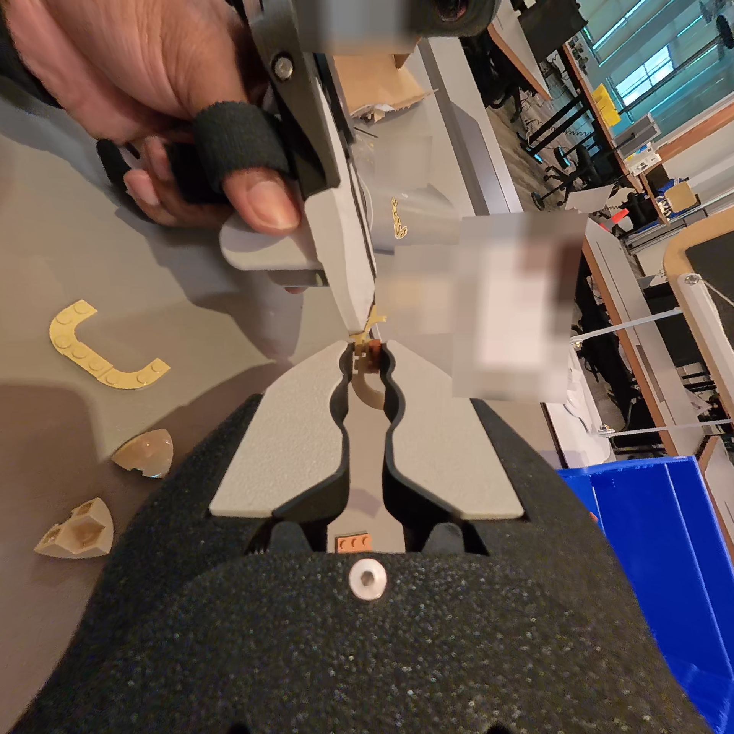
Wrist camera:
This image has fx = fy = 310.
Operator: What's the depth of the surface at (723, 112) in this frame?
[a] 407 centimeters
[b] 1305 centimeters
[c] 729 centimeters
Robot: a
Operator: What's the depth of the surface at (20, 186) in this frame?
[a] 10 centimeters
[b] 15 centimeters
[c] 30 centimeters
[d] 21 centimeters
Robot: b
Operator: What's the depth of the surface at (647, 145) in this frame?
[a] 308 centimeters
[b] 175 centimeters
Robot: a
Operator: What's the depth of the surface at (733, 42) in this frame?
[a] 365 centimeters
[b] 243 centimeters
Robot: a
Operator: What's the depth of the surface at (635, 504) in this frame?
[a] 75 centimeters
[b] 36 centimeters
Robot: b
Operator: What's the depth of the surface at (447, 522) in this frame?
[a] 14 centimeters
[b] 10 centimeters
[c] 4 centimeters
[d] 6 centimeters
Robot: d
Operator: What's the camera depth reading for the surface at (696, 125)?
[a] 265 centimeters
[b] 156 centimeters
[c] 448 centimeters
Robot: c
